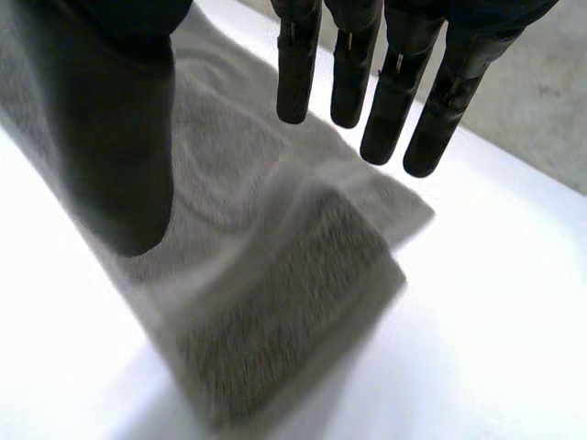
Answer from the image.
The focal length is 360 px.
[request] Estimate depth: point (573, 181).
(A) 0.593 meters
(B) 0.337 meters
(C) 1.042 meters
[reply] A
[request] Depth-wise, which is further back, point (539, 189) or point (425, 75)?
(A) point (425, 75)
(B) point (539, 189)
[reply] A
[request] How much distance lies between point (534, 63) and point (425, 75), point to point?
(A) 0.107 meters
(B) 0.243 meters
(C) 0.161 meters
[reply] C
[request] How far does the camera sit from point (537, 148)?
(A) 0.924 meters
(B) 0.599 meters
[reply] B
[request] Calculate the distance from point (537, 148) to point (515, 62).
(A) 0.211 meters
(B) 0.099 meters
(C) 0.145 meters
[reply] C
